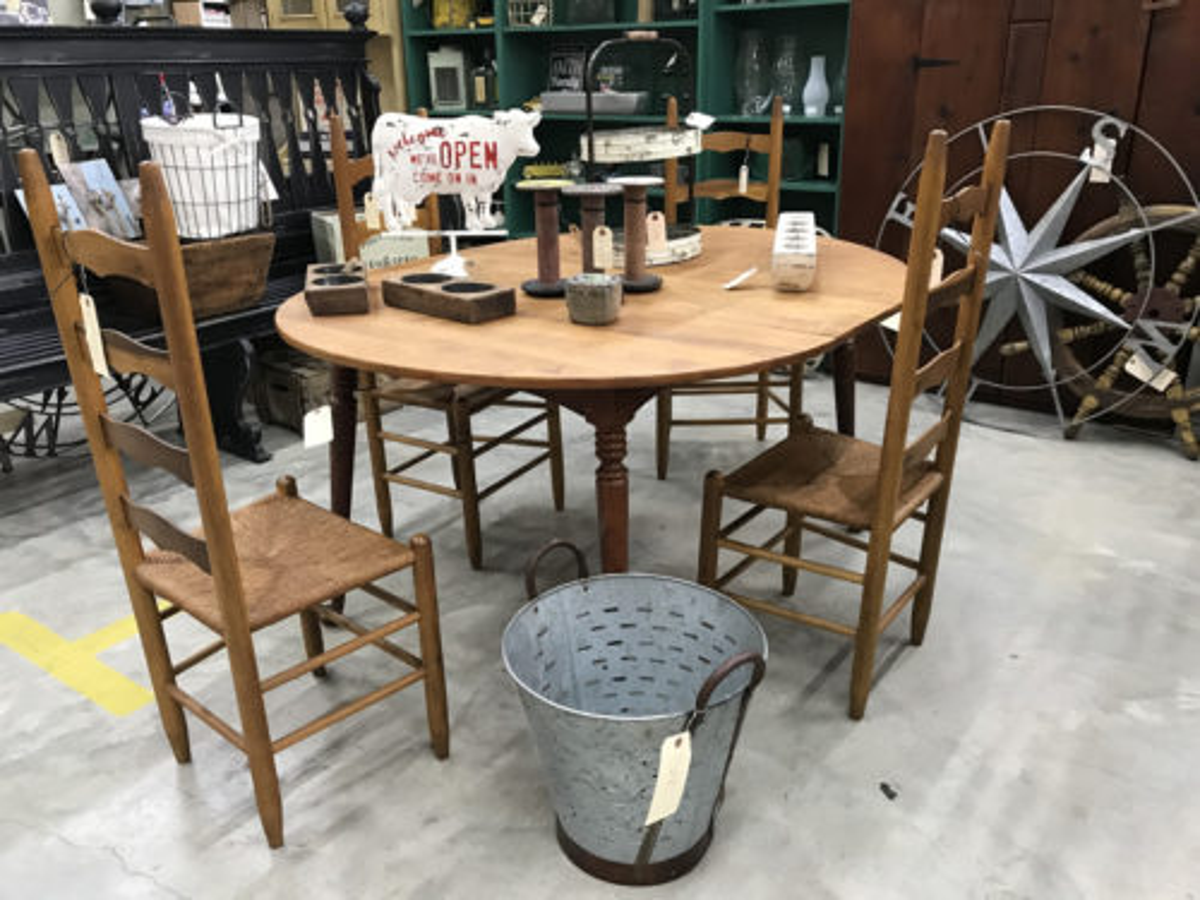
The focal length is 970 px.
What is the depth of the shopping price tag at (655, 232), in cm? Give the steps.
Edges: (655, 210), (657, 253)
Actual size: about 10.7 cm
Apparent size = sqrt((657 - 655)^2 + (253 - 210)^2) = 43 px
Distance = focal length * actual size / apparent size = 970 * 10.7 / 43 = 241.4 cm
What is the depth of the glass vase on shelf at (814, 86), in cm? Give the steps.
Edges: (816, 55), (815, 117)
Actual size: about 26.0 cm
Apparent size = sqrt((816 - 815)^2 + (117 - 55)^2) = 62 px
Distance = focal length * actual size / apparent size = 970 * 26.0 / 62 = 406.8 cm
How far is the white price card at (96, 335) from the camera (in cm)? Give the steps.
Edges: (84, 293), (102, 377)
Actual size: about 13.6 cm
Apparent size = sqrt((102 - 84)^2 + (377 - 293)^2) = 86 px
Distance = focal length * actual size / apparent size = 970 * 13.6 / 86 = 153.4 cm
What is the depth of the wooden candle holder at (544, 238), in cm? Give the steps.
Edges: (541, 179), (541, 298)
Actual size: about 26.8 cm
Apparent size = 298 - 179 = 119 px
Distance = focal length * actual size / apparent size = 970 * 26.8 / 119 = 218.5 cm
